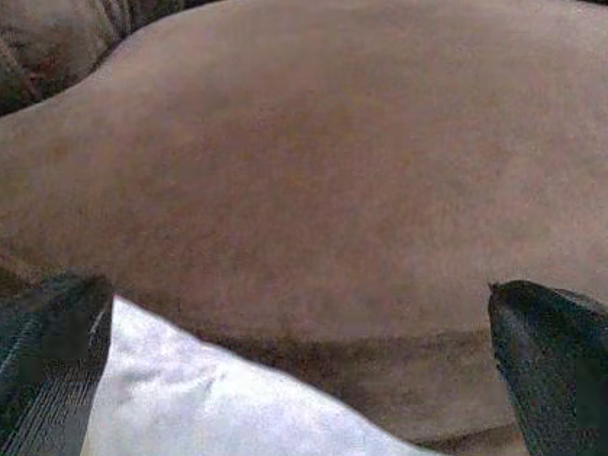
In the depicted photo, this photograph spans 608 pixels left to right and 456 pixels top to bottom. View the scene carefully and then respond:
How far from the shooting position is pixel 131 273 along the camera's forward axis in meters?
0.349

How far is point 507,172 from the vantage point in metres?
0.383

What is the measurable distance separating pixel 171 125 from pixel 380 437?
0.261m

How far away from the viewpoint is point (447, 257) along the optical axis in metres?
0.348

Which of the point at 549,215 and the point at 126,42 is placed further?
the point at 126,42

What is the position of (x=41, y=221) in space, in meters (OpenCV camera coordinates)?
(-0.175, -0.004, 0.382)

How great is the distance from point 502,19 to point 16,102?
1.431ft

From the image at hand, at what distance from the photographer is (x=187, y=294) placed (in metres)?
0.341

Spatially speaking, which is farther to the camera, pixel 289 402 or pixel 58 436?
pixel 289 402

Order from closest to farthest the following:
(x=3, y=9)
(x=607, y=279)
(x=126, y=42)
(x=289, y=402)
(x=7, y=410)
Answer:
(x=7, y=410)
(x=289, y=402)
(x=607, y=279)
(x=3, y=9)
(x=126, y=42)

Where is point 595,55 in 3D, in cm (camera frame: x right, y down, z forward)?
(23.4, -13.8, 49.6)

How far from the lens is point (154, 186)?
380 mm

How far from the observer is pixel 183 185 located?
377 mm

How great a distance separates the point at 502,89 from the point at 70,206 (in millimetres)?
317

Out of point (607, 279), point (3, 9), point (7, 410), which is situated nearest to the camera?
point (7, 410)

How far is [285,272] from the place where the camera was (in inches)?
13.44

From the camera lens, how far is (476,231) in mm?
357

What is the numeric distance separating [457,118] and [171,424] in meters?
0.279

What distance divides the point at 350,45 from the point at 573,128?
187mm

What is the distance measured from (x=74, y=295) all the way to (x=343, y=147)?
317mm

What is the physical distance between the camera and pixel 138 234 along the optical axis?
360 millimetres

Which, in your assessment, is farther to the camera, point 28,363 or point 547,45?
point 547,45

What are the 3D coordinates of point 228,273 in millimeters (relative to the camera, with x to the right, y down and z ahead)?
(-44, 27, 342)
